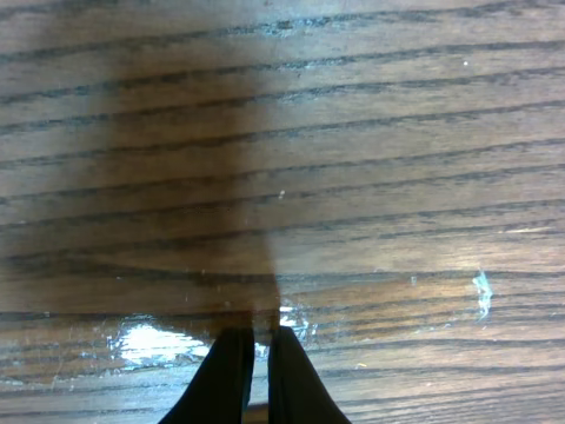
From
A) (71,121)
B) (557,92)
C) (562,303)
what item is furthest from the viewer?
(562,303)

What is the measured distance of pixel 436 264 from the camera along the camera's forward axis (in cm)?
10.5

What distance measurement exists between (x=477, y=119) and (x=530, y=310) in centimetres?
6.1

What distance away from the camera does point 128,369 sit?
0.096 meters

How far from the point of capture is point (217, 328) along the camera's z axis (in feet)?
0.319

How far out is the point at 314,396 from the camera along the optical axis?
0.062 meters

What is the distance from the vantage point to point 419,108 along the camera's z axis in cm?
9.1

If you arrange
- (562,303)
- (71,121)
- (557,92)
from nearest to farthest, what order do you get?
(71,121)
(557,92)
(562,303)

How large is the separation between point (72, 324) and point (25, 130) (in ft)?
0.154

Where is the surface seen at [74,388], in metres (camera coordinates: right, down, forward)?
(-0.054, 0.046, 0.094)

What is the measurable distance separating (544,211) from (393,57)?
0.060 m

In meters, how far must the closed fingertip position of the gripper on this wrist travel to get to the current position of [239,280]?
0.017

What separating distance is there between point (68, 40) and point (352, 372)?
10.8 cm

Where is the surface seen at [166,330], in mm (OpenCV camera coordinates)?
(-29, 30, 95)

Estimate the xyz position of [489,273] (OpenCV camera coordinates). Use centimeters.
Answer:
(5.6, 1.7, 11.0)

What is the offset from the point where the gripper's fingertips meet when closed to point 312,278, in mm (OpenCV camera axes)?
(17, -17, 4)

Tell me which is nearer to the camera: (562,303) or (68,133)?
(68,133)

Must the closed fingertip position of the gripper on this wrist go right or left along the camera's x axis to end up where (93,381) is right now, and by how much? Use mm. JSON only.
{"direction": "left", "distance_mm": 40}

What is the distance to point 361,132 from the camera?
0.090 meters

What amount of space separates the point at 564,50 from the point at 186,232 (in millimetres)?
98

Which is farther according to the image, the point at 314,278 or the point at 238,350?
the point at 314,278

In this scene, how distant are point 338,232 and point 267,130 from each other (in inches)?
1.22

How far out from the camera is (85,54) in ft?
0.238

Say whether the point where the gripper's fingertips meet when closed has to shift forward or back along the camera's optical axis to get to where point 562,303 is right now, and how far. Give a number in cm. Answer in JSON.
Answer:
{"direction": "forward", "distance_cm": 2.4}

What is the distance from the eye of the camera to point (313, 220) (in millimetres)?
94

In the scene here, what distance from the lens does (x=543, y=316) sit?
11.9 centimetres

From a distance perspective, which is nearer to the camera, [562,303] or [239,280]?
[239,280]
